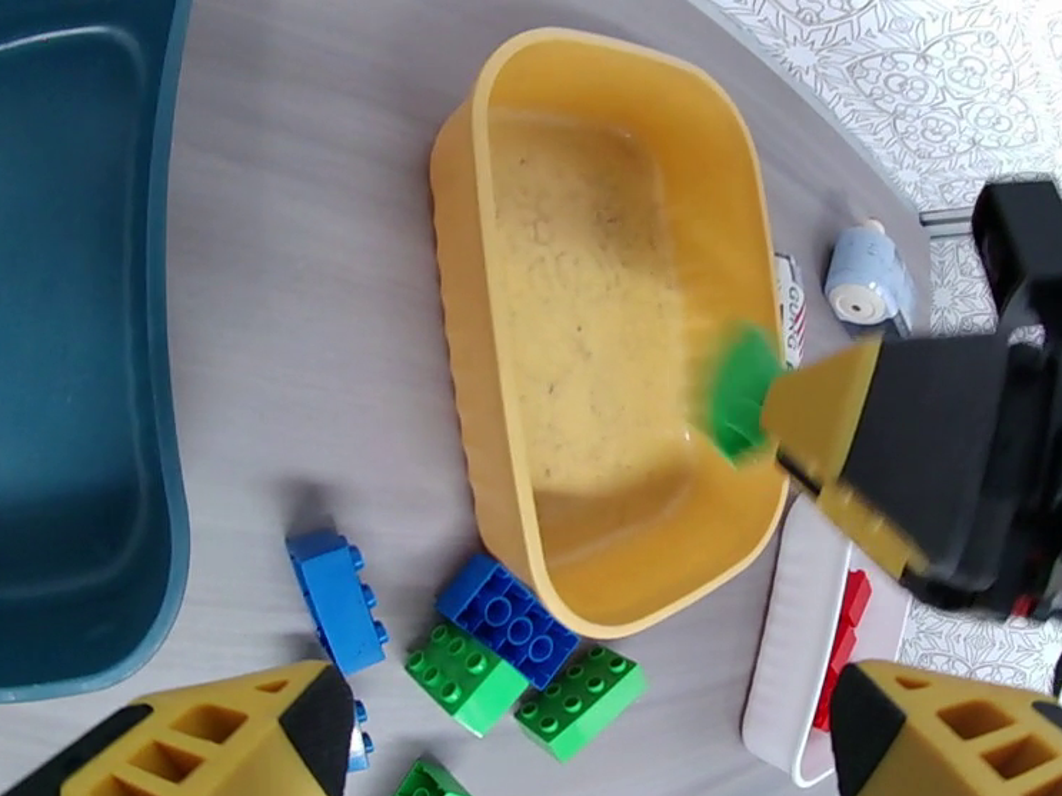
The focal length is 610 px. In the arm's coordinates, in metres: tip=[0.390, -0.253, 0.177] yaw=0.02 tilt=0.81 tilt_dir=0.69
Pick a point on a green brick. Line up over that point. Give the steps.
Green brick: pixel (562, 719)
Spot straight below the gripper: (328, 561)
Offset right in the picture ≈ 0.110 m
Offset up in the picture ≈ -0.097 m
Picture right, in the arm's axes = (cos(yaw), sin(yaw)) = (cos(0.02), sin(0.02)) = (1.000, 0.020)
Picture up, in the arm's axes = (-sin(yaw), cos(yaw)) = (-0.020, 1.000)
Move = offset right × picture right + offset up × picture up = 0.110 × (1.000, 0.020) + (-0.097) × (-0.020, 1.000) = (0.112, -0.095) m
New position = tip + move = (0.390, -0.253) + (0.112, -0.095) = (0.502, -0.348) m
Length of the move = √(0.112² + (-0.095)²) = 0.147 m
Already lined up (within 0.02 m)? 0.147 ≥ 0.02, so no
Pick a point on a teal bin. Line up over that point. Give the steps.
Teal bin: pixel (82, 490)
Spot straight below the gripper: (328, 561)
Offset right in the picture ≈ -0.093 m
Offset up in the picture ≈ 0.024 m
Picture right, in the arm's axes = (cos(yaw), sin(yaw)) = (cos(0.02), sin(0.02)) = (1.000, 0.020)
Picture up, in the arm's axes = (-sin(yaw), cos(yaw)) = (-0.020, 1.000)
Move = offset right × picture right + offset up × picture up = -0.093 × (1.000, 0.020) + 0.024 × (-0.020, 1.000) = (-0.093, 0.022) m
New position = tip + move = (0.390, -0.253) + (-0.093, 0.022) = (0.297, -0.231) m
Length of the move = √((-0.093)² + 0.022²) = 0.096 m
Already lined up (within 0.02 m)? 0.096 ≥ 0.02, so no
